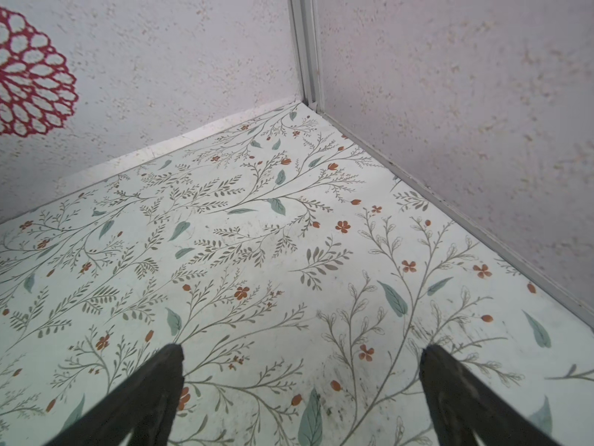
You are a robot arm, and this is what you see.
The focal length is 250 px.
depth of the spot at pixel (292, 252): 27.7 centimeters
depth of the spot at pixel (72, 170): 46.0 centimeters
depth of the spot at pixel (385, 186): 30.9 centimeters
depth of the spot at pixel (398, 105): 34.0 centimeters
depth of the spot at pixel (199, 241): 31.2 centimeters
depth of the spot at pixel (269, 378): 20.4 centimeters
